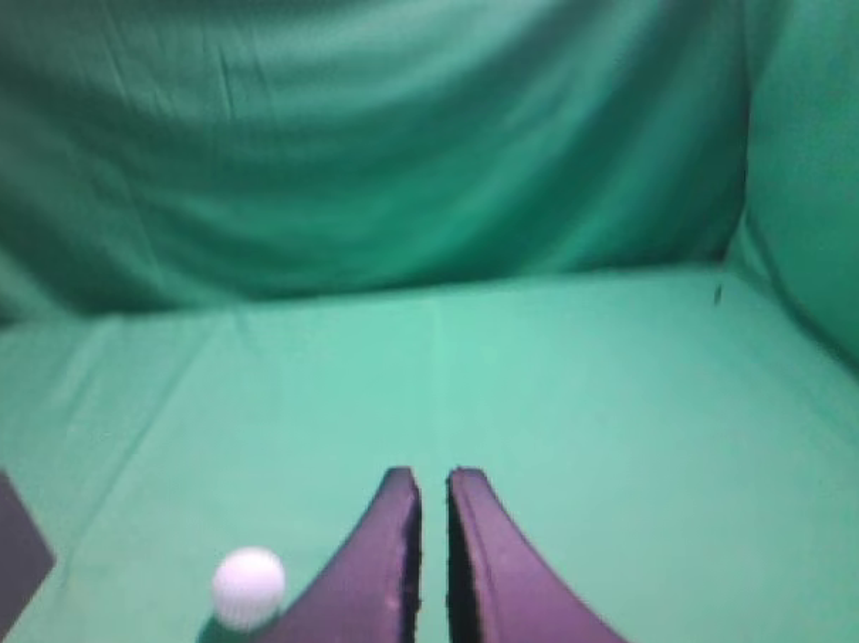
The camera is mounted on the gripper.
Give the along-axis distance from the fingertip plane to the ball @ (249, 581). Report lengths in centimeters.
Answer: 18.5 centimeters
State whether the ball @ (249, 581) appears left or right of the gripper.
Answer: left
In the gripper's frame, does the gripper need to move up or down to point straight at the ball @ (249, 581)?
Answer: down
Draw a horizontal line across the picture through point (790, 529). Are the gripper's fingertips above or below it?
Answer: above
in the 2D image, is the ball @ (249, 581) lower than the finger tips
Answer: yes
